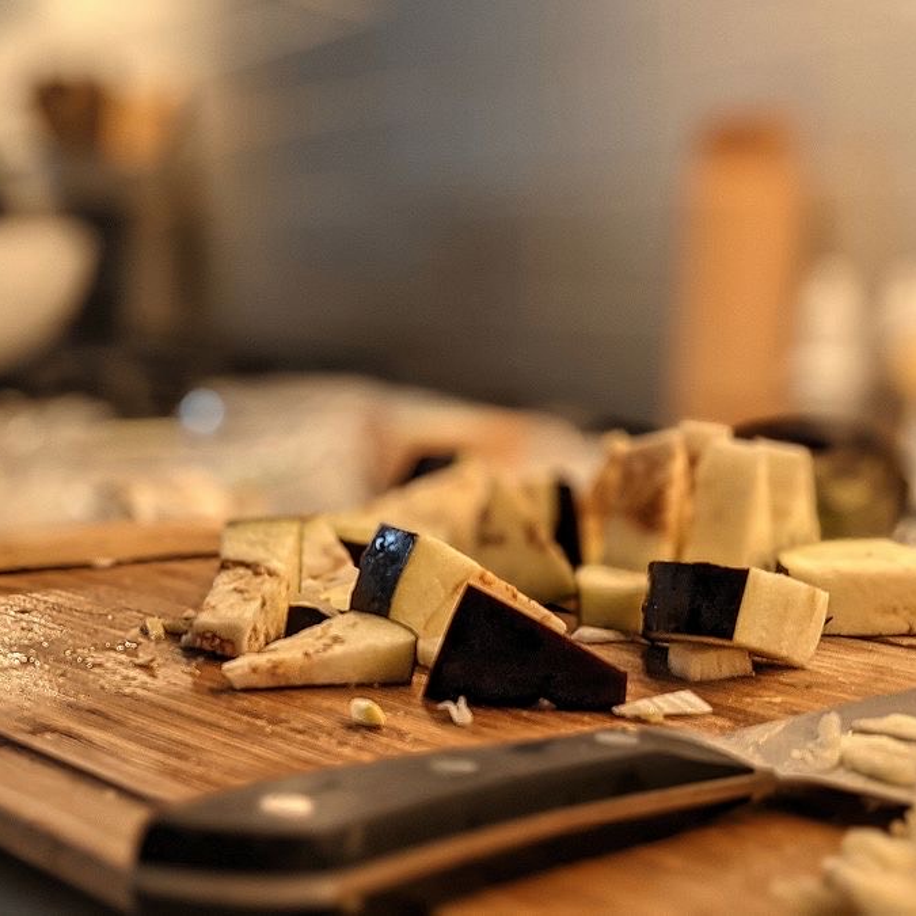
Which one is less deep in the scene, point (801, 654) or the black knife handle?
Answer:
the black knife handle
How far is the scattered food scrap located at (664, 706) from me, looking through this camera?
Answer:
around 21.2 inches
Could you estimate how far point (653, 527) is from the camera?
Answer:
around 25.2 inches
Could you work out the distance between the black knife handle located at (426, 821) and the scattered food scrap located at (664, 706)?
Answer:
around 4.5 inches
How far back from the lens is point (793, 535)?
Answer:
around 25.0 inches
